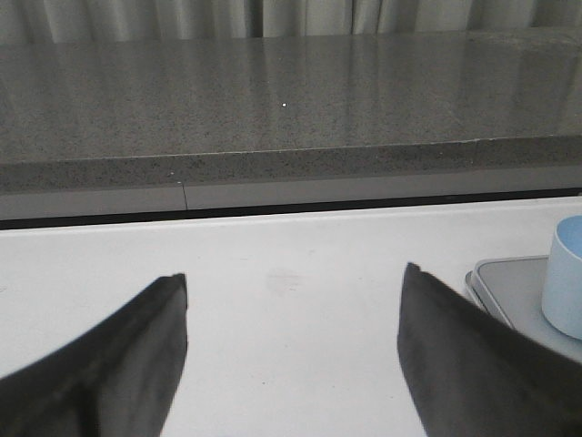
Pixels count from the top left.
How far would I have to move to get from the spot at 64,191 to the spot at 5,161 in a straight line in mm? Roughly is fine.
Answer:
~72 mm
What's the distance from my viewpoint to the spot at 512,127 in mm? Roughly is fine.
Answer:
~593 mm
Tell me the distance from the camera to the spot at 515,284. Measure in mm. Roughly is fine.
Answer:
~427 mm
Is the spot at 408,275 nearer the camera than the spot at 69,271, or is it the reverse?
Answer:
The spot at 408,275
